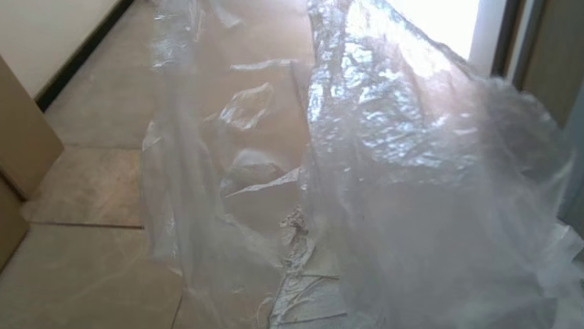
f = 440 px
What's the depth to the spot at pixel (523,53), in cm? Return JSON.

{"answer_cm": 55}

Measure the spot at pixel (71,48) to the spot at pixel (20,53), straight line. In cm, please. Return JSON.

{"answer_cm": 21}

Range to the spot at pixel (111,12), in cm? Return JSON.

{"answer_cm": 167}

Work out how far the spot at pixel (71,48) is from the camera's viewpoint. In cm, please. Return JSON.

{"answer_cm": 146}

